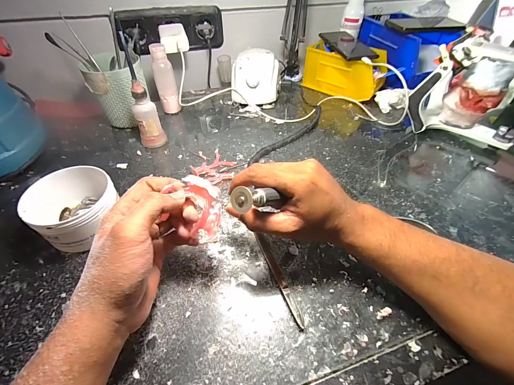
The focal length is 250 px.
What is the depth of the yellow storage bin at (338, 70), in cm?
58.4
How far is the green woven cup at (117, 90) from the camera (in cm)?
46.1
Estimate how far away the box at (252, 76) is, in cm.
56.1
